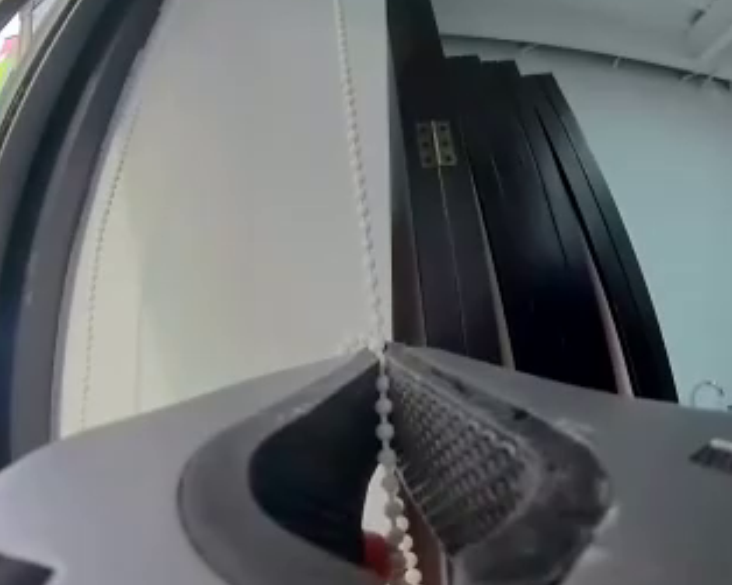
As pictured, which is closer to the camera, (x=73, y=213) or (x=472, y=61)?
(x=73, y=213)

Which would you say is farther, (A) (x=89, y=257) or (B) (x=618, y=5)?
(B) (x=618, y=5)

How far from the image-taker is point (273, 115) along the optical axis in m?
0.246

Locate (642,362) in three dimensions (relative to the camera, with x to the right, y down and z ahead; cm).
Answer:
(35.1, 11.1, 40.2)

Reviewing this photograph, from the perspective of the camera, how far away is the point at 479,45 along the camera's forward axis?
1.422m

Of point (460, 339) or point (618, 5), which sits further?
point (618, 5)

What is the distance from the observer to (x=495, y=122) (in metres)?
0.433

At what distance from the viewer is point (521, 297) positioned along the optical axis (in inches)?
16.03

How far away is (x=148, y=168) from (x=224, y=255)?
0.106 m

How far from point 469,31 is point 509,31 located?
0.223 m

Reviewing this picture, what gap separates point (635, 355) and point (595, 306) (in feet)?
0.288

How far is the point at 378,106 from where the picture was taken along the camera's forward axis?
248 millimetres

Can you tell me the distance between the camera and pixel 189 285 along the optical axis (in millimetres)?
230

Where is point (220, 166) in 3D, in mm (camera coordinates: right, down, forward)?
(-112, -91, 242)

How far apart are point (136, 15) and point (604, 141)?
1.911 meters

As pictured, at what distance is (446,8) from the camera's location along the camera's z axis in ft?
4.232

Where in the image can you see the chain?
(383, 409)

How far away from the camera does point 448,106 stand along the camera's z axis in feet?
1.043
